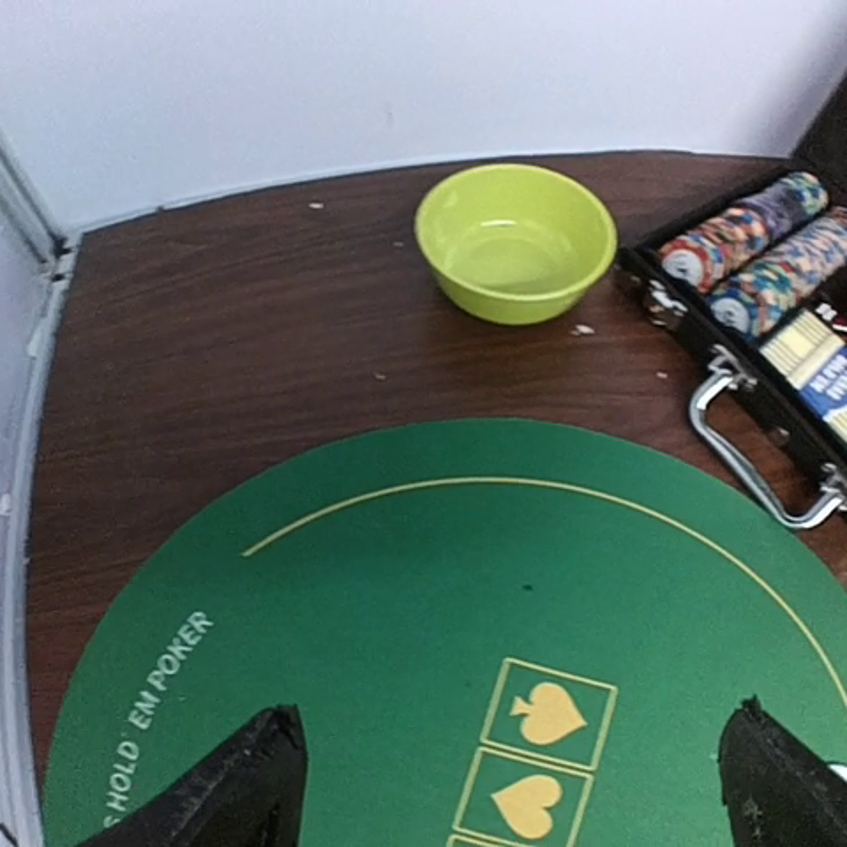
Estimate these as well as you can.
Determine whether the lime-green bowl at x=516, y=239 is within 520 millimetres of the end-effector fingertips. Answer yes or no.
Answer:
yes
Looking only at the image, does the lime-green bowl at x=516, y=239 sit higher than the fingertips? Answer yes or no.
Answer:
yes
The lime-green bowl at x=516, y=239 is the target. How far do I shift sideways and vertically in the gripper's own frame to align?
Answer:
1 millimetre to the left; 50 millimetres up
